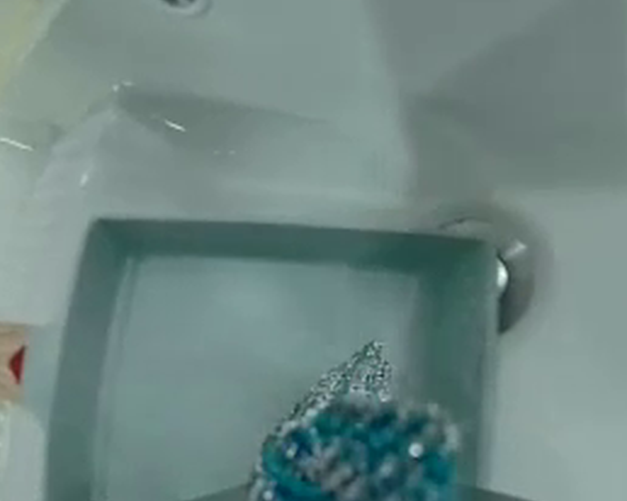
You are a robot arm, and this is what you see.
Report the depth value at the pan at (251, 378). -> 17.4 centimetres
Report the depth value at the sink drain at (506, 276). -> 14.5 centimetres
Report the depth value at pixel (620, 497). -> 9.9 centimetres
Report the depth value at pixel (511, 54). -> 11.7 centimetres
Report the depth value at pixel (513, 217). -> 14.9 centimetres
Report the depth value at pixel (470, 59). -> 12.7 centimetres
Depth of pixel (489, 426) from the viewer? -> 12.4 centimetres
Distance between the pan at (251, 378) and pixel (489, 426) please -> 11.3 centimetres
